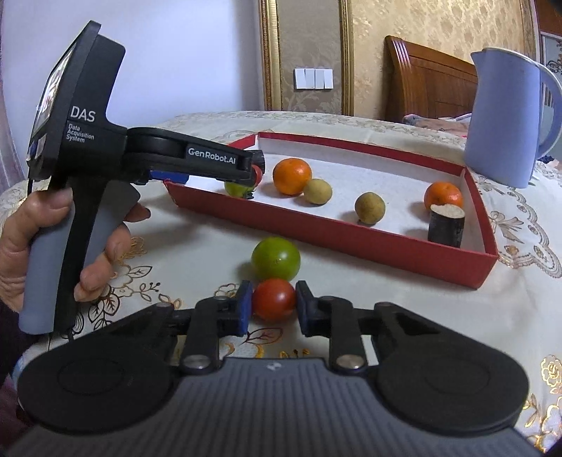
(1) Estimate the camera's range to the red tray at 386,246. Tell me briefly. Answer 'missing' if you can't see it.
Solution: Roughly 17.7 centimeters from the viewpoint.
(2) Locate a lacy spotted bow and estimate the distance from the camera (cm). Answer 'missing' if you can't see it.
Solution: missing
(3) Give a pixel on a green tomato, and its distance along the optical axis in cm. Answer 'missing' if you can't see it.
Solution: 276,259, 16.8 centimeters
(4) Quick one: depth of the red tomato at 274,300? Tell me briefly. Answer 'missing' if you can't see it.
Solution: 12.8 centimeters from the camera.
